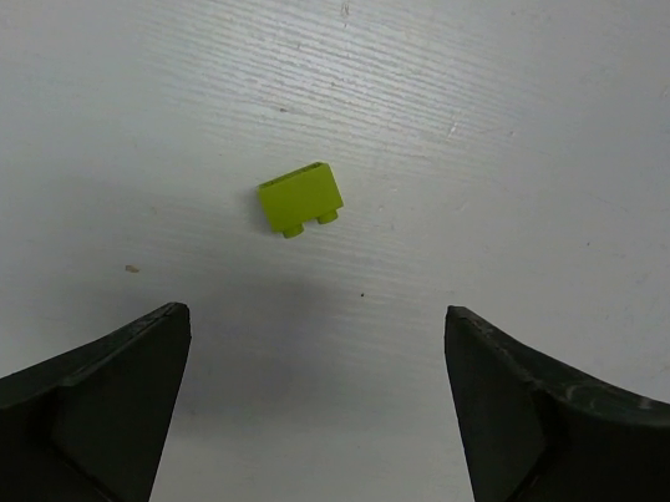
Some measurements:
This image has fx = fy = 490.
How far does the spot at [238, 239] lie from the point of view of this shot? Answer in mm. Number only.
232

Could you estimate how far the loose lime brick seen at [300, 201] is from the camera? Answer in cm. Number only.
20.1

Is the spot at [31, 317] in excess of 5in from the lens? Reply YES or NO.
YES

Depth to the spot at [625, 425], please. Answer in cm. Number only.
5.7

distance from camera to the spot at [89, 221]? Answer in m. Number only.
0.221

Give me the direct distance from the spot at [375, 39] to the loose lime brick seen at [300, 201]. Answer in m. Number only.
0.085

